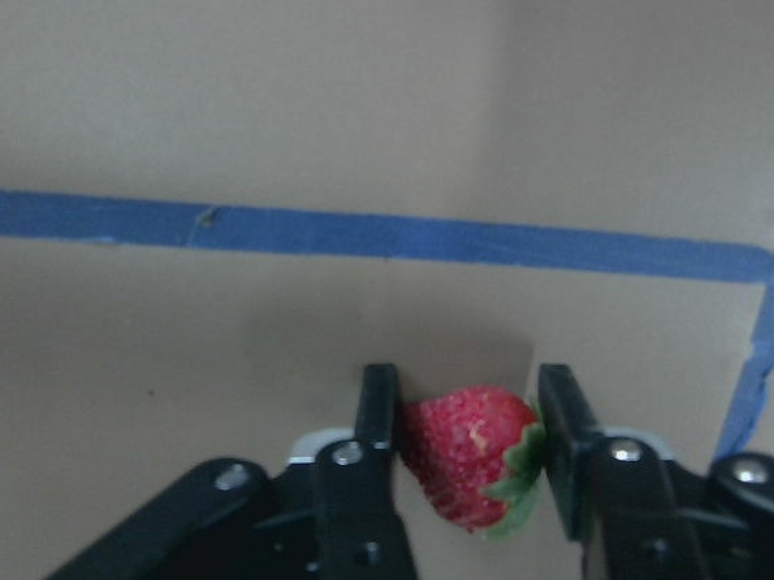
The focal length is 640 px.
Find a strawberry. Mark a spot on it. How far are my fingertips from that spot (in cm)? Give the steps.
Where the fingertips would meet: at (468, 405), depth ≈ 15.9 cm
Strawberry: at (471, 446), depth ≈ 13.5 cm
Ahead = object depth - fingertip depth = 13.5 - 15.9 = -2.4 cm
Right of the fingertips ≈ -0.1 cm
Down from the fingertips ≈ 0.3 cm
Distance = √(ahead² + right² + down²) = √((-2.4)² + (-0.1)² + 0.3²) = 2.4 cm
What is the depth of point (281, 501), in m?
0.104
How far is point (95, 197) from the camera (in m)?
0.128
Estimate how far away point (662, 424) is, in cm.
16.7
